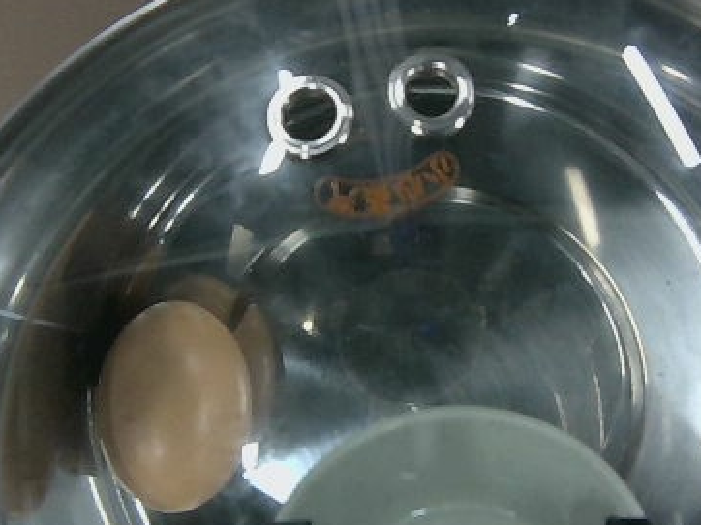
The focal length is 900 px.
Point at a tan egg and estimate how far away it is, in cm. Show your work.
Position in the image: (175, 380)
Edges: (173, 303), (173, 510)
Apparent size = 510 - 303 = 207 px
Physical size ~ 5.6 cm
Depth = focal length * physical size / apparent size = 900 * 5.6 / 207 = 24.3 cm
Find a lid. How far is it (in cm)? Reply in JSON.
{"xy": [428, 165], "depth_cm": 25.2}
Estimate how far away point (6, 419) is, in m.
0.20
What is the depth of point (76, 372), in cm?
22.5
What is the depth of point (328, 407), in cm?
27.2
